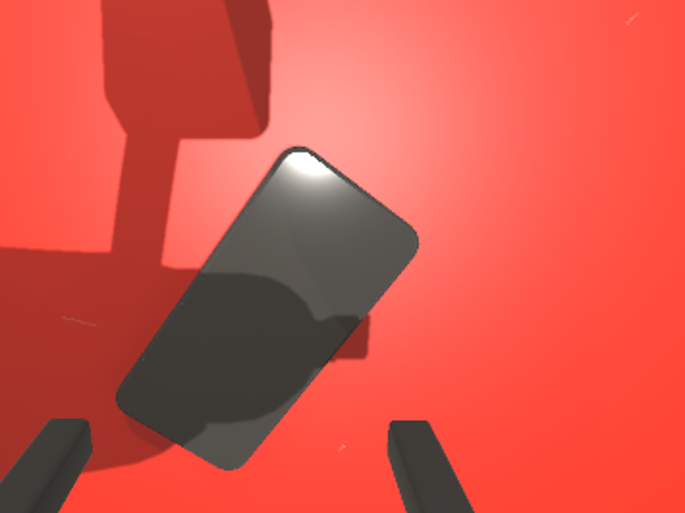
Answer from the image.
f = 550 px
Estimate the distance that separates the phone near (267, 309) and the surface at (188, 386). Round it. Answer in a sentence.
In the real scene, the phone near (267, 309) and the surface at (188, 386) are separated by 5 cm, point to point.
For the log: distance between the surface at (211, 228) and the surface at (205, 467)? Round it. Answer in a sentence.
Measured in 3D, the distance from the surface at (211, 228) to the surface at (205, 467) is 12 cm.
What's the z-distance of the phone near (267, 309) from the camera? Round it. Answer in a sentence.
In this image, the depth of the phone near (267, 309) is roughly 24 cm.
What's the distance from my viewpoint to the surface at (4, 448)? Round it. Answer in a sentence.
From the lens, the surface at (4, 448) is about 25 cm away.
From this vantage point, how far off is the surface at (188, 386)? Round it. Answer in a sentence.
The camera sees the surface at (188, 386) at a depth of 24 cm.
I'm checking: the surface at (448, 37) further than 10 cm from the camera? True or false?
True.
